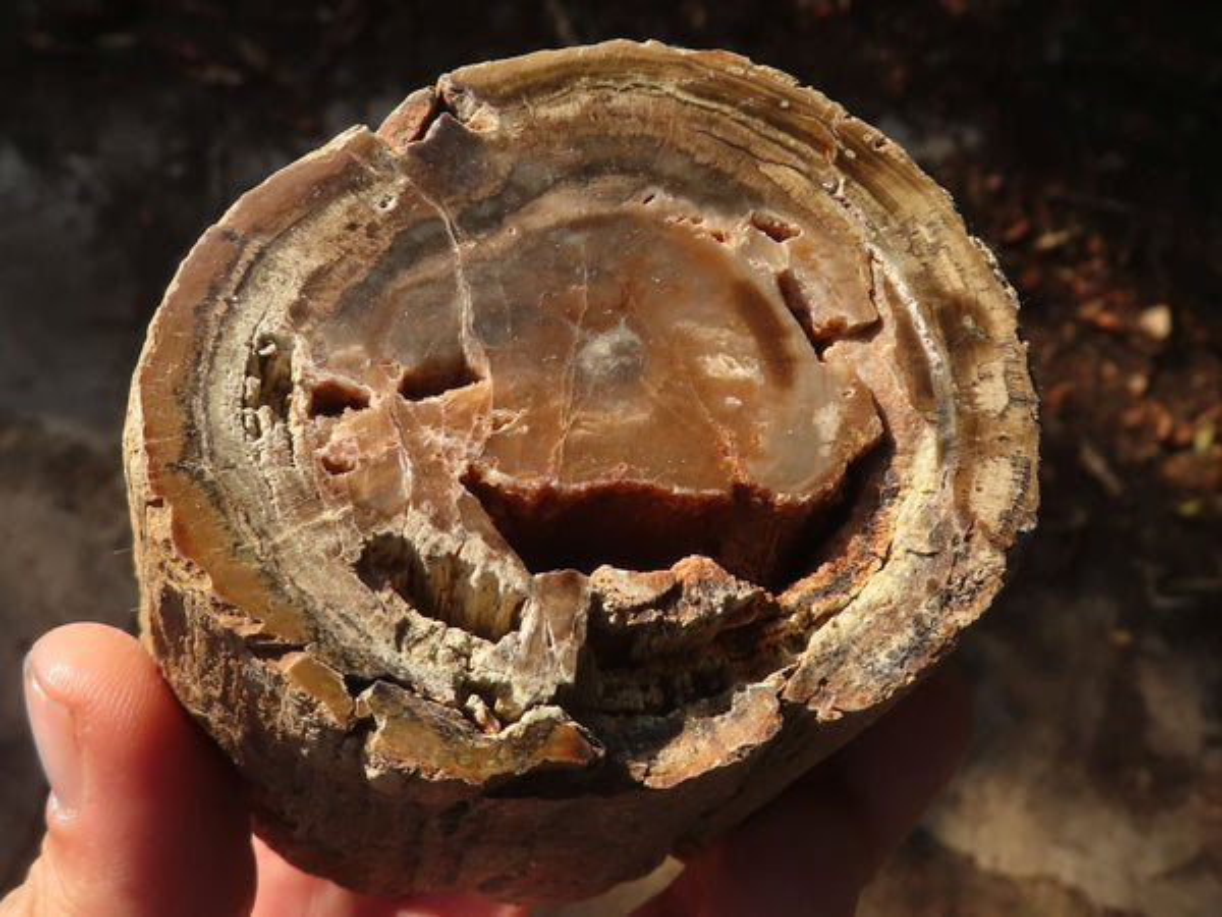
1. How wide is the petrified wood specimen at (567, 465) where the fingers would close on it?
8.2 centimetres
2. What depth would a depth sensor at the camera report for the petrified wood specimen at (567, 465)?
16.5 centimetres
